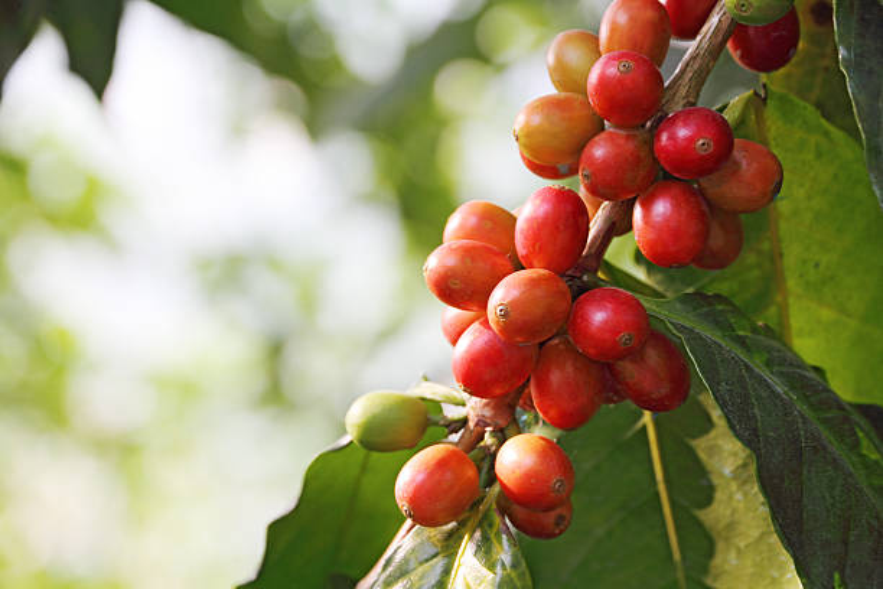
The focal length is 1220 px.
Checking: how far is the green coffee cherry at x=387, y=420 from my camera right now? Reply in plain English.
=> The green coffee cherry at x=387, y=420 is at a depth of 217 millimetres.
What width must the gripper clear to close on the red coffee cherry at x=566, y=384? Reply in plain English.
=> The red coffee cherry at x=566, y=384 is approximately 12 millimetres in width.
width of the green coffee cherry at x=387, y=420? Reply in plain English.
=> The real-world width of the green coffee cherry at x=387, y=420 is close to 11 millimetres.
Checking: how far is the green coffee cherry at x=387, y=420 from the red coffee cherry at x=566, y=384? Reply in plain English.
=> distance from the green coffee cherry at x=387, y=420 to the red coffee cherry at x=566, y=384 is roughly 34 millimetres
